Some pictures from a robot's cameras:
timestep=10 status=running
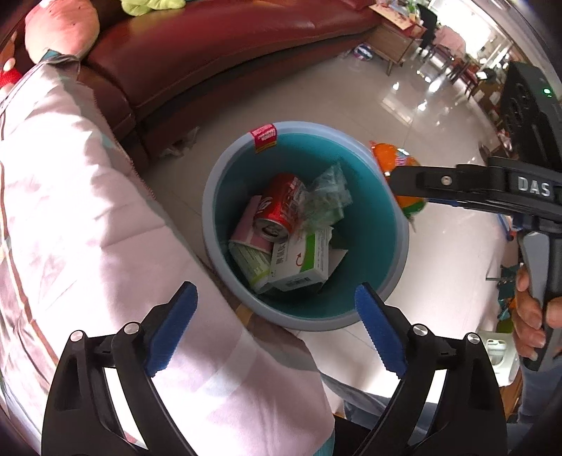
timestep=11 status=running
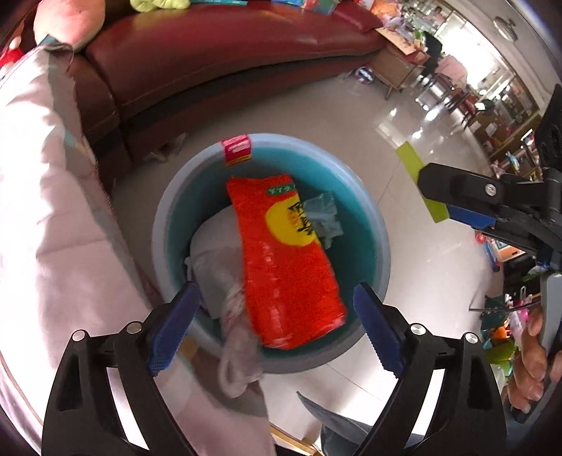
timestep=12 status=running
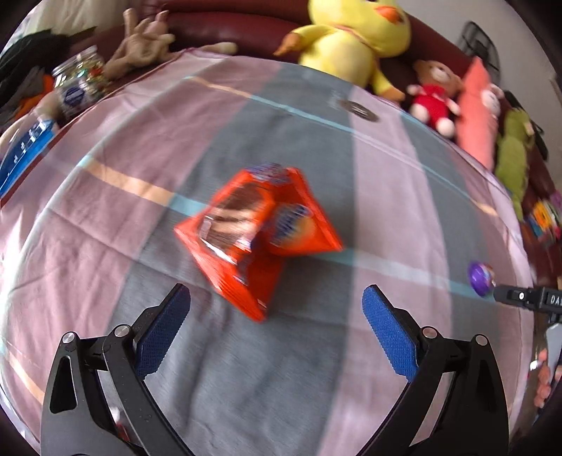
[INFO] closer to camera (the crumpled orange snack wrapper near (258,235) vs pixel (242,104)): The crumpled orange snack wrapper near (258,235).
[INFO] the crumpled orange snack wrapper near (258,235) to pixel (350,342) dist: 9.9 cm.
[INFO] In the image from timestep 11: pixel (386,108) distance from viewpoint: 131.9 cm.
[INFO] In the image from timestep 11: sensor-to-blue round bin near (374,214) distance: 22.5 cm.
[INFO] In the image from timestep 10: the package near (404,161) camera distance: 11.8 cm.
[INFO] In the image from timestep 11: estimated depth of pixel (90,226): 9.9 cm.
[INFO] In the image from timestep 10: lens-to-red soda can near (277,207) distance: 28.4 cm.
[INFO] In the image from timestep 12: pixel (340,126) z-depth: 28.8 cm.
